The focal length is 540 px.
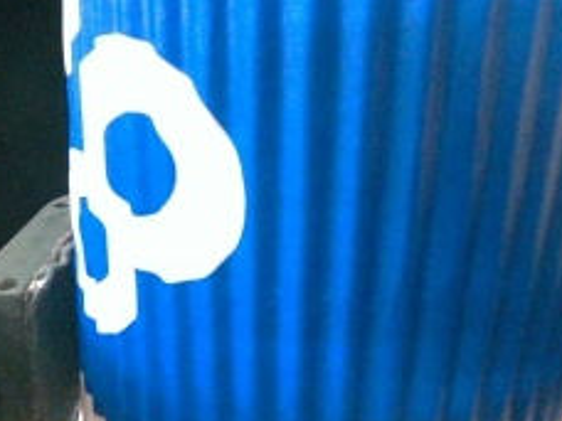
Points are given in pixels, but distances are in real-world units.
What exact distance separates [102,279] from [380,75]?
0.038 meters

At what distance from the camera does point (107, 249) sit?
6.0 centimetres

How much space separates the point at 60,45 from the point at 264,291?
117.1 cm

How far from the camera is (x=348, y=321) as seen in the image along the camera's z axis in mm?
55

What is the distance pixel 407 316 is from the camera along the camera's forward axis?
0.182 ft

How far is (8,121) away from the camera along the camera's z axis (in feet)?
3.374

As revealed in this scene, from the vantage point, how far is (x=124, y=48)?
0.052 metres

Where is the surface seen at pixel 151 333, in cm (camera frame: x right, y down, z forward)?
(-1.4, 1.4, 5.9)

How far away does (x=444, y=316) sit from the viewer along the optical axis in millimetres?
56

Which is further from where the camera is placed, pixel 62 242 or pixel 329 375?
pixel 62 242

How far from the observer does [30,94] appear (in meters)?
1.049

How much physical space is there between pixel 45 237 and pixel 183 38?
0.045m

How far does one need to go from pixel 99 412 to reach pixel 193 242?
3.0 centimetres

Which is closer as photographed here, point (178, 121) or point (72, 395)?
point (178, 121)

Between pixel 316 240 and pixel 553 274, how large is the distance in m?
0.028

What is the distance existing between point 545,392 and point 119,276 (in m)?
0.053

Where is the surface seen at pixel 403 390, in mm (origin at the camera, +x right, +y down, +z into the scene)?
(13, 19, 58)

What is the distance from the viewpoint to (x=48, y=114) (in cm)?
107.4

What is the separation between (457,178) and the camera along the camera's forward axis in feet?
0.170

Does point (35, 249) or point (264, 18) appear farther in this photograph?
point (35, 249)

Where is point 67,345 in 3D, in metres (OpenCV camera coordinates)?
(-0.031, 0.019, 0.076)
